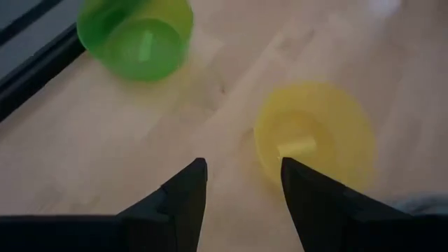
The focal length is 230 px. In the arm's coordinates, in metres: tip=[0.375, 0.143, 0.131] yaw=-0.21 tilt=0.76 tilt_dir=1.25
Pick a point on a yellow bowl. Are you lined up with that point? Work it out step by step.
Yellow bowl: pixel (313, 129)
Spot straight below the gripper: (222, 197)
Gap right in the picture ~ 0.104 m
Gap up in the picture ~ 0.076 m
Picture right, in the arm's axes = (cos(yaw), sin(yaw)) = (cos(-0.21), sin(-0.21)) = (0.978, -0.208)
Picture up, in the arm's axes = (-sin(yaw), cos(yaw)) = (0.208, 0.978)
Move = gap right * picture right + gap up * picture up = 0.104 * (0.978, -0.208) + 0.076 * (0.208, 0.978) = (0.118, 0.053) m
Goal = tip + move = (0.375, 0.143) + (0.118, 0.053) = (0.493, 0.196) m
Distance to move = sqrt(0.118**2 + 0.053**2) = 0.129 m
Lined up (within 0.02 m)? 0.129 >= 0.02, so no
